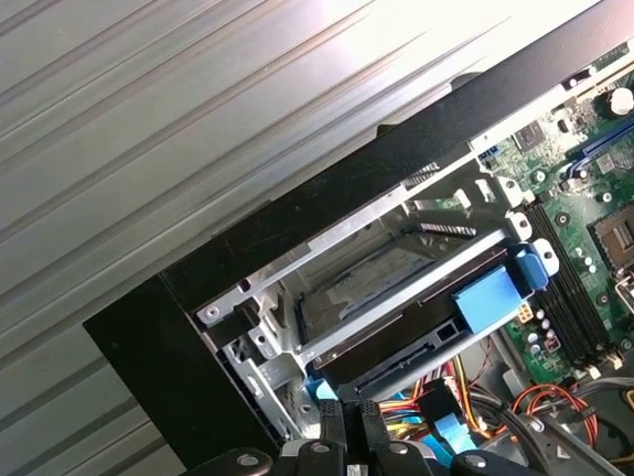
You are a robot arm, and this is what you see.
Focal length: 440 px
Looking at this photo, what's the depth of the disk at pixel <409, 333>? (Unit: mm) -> I'd estimate 192 mm.
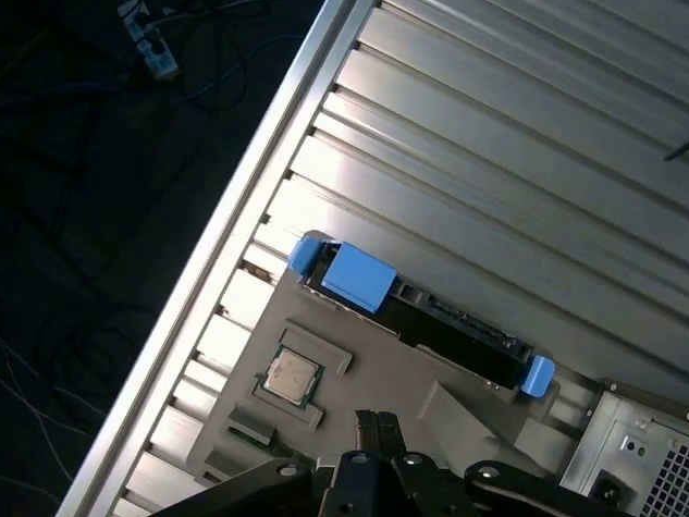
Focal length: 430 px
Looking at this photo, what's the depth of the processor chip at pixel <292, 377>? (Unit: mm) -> I'd estimate 320 mm.
